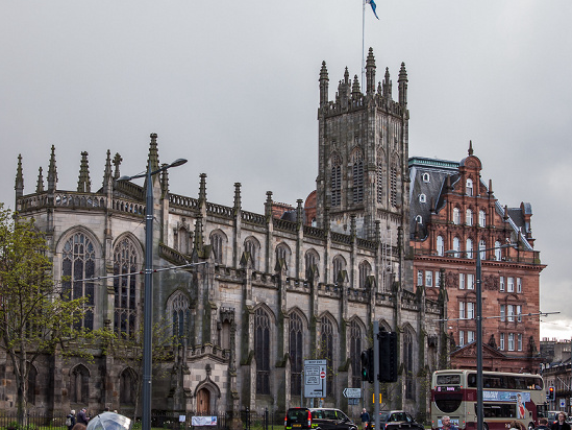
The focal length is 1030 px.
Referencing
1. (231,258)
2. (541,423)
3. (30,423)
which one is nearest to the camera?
(541,423)

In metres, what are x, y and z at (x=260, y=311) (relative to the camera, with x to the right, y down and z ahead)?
(-1.63, 6.29, 66.97)

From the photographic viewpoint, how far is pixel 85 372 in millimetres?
54456

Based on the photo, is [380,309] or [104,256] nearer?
[104,256]

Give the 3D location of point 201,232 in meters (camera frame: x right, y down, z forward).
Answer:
(-5.11, 1.04, 62.20)

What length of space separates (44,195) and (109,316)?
811 centimetres

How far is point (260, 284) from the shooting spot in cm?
6672

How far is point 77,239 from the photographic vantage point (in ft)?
198

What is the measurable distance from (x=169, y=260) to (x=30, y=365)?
1365 centimetres

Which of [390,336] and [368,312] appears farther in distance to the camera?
[368,312]

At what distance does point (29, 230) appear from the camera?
5044 centimetres

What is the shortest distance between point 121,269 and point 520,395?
80.1ft

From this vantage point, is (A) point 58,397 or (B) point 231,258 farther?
(B) point 231,258

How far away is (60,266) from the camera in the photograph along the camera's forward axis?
195 ft

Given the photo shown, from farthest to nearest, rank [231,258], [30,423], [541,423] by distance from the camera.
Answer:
1. [231,258]
2. [30,423]
3. [541,423]

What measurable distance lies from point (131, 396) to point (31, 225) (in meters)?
11.7

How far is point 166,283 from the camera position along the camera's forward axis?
2502 inches

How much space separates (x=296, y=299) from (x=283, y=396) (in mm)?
7435

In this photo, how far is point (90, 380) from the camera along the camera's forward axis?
5408 centimetres

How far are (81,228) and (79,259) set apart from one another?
1.84m

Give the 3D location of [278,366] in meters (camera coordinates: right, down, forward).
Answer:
(-0.47, 9.84, 66.67)

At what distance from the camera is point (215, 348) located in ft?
192

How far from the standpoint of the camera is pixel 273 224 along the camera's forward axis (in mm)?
78325
